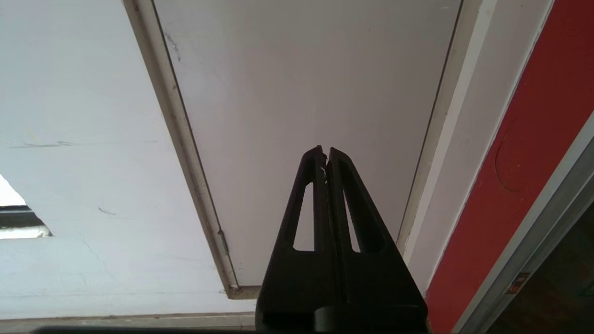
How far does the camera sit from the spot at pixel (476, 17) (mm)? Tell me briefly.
The distance between the lens and the spot at pixel (476, 17) is 506 mm.
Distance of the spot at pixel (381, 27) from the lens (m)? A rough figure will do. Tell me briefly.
The spot at pixel (381, 27) lies at roughly 0.52 m from the camera.
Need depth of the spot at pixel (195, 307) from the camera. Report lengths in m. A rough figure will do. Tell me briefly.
Seen from the camera, the spot at pixel (195, 307) lies at a depth of 1.04 m.
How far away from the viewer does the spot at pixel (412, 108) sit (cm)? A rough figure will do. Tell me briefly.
The spot at pixel (412, 108) sits 61 cm from the camera.
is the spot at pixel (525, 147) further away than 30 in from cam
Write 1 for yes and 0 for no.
0
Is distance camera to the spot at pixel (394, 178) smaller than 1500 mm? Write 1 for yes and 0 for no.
1
